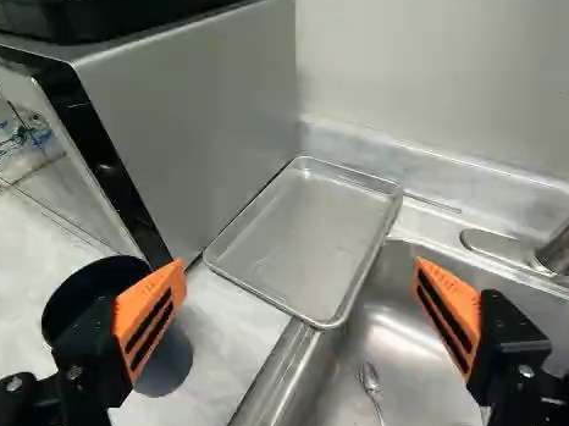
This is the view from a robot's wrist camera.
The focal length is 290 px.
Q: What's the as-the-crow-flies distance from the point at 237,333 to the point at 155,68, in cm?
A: 33 cm.
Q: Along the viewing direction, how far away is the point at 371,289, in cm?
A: 57 cm.
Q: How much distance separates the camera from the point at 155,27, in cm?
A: 29 cm.
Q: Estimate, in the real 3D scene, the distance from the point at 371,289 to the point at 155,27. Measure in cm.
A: 53 cm.
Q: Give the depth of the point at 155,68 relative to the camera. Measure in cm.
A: 28 cm.
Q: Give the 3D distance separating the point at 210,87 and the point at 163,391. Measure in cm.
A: 36 cm.
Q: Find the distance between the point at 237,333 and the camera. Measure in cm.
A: 39 cm.
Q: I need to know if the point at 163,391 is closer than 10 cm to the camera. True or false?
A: False.
